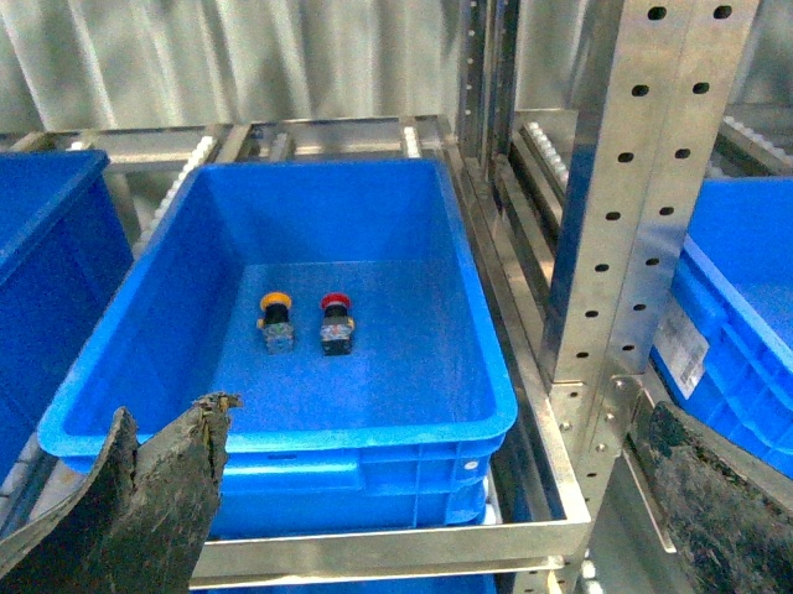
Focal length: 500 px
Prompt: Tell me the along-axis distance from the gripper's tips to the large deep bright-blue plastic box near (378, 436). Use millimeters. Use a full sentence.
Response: In the pointing direction, the distance still to close between the jaws and the large deep bright-blue plastic box near (378, 436) is 161 mm.

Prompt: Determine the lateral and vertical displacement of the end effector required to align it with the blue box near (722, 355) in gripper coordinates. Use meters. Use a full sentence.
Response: The alignment correction needed for the blue box near (722, 355) in the gripper's frame is 0.277 m right and 0.185 m down.

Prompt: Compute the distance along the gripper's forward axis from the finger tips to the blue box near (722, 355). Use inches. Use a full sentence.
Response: Along the gripper's pointing direction, the blue box near (722, 355) lies ahead of the fingertips by 10.8 in.

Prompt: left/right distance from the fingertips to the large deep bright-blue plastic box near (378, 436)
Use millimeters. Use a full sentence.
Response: The left/right gap between the gripper fingers and the large deep bright-blue plastic box near (378, 436) measures 21 mm left.

